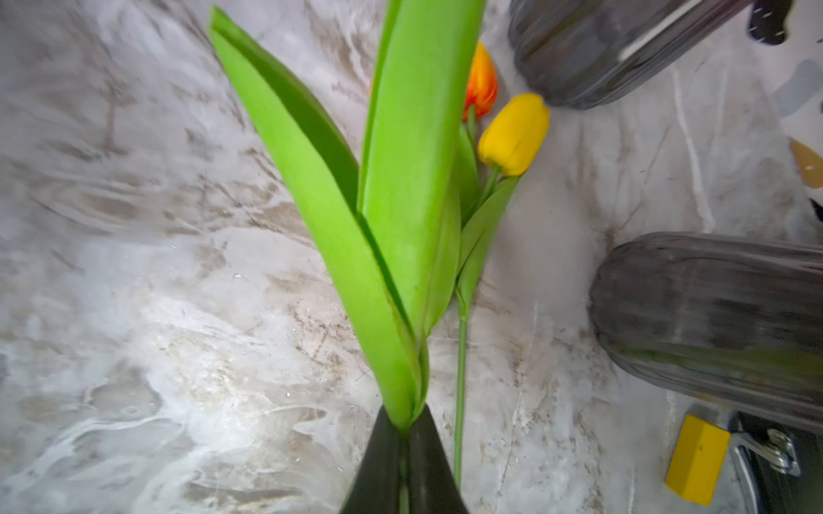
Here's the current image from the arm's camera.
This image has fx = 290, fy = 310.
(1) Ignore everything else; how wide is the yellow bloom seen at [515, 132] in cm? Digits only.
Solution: 3.0
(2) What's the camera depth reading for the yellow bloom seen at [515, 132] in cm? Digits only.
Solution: 16.1
